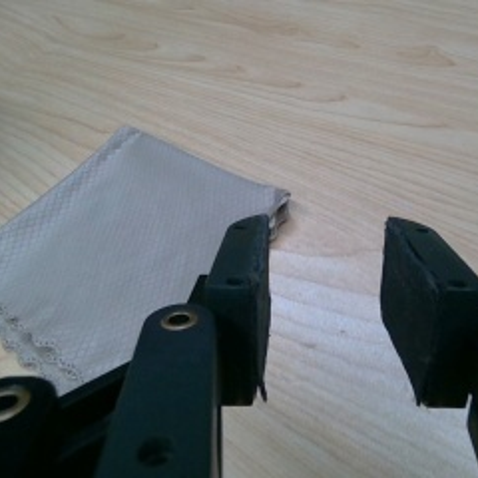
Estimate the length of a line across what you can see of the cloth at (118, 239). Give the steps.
Real size: about 12.7 cm
Edges: (3, 341), (206, 163)
Apparent size = sqrt((206 - 3)^2 + (341 - 163)^2) = 270 px
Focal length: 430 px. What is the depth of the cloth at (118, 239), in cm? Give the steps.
Distance from the camera = focal length * real size / apparent size = 430 * 12.7 / 270 = 20.2 cm
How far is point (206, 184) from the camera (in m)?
0.23
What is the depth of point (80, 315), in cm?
18.8
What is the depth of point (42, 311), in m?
0.19
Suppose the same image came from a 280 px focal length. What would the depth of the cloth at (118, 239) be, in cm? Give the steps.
Distance from the camera = focal length * real size / apparent size = 280 * 12.7 / 270 = 13.2 cm
